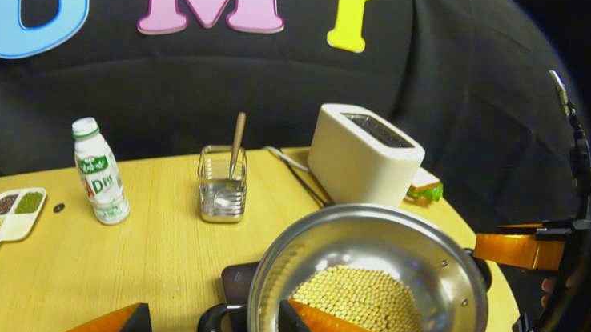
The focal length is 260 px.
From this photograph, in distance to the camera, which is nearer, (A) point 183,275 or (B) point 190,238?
(A) point 183,275

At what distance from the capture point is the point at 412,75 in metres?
0.887

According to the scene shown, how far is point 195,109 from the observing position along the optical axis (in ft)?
2.009

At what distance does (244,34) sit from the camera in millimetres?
559

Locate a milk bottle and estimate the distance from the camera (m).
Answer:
(98, 171), 0.289 m

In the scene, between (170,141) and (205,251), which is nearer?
(205,251)

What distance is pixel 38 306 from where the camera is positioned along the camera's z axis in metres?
0.161

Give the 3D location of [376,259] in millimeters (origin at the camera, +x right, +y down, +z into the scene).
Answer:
(113, 129, 302)

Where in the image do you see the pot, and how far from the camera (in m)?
(367, 298), 0.256 m

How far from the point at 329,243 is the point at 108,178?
33.1 cm

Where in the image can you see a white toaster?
(364, 154)

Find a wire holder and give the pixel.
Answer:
(222, 183)

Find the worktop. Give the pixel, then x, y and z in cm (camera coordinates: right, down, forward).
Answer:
(61, 274), at (-33.3, 18.4, 22.5)

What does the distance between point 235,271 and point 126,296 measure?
16.4 cm

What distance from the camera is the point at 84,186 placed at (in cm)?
29.2

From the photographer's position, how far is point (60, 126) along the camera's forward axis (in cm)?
43.6

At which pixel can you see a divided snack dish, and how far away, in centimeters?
(12,213), 25.8 centimeters

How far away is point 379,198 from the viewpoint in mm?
412

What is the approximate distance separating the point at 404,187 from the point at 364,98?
0.531 m

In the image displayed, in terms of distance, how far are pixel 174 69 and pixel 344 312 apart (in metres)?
0.641

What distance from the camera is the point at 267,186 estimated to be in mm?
517

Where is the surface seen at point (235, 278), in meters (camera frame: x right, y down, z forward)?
(-0.059, 0.141, 0.251)

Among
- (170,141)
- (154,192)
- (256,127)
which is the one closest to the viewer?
(154,192)
